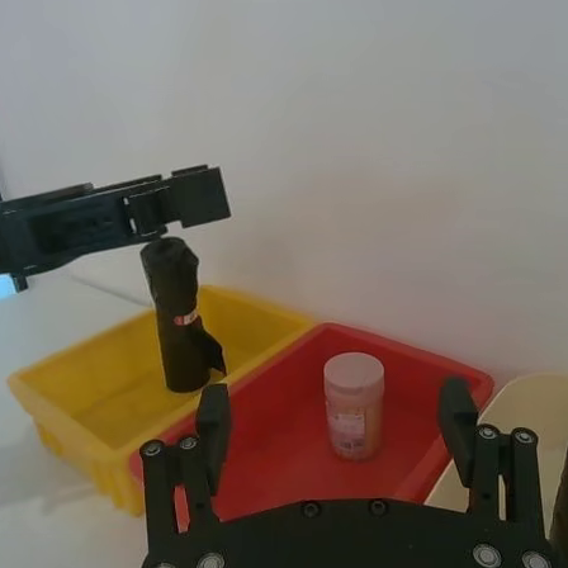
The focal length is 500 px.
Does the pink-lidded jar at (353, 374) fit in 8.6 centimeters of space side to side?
Yes.

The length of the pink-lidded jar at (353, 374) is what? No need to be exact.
9 centimeters.

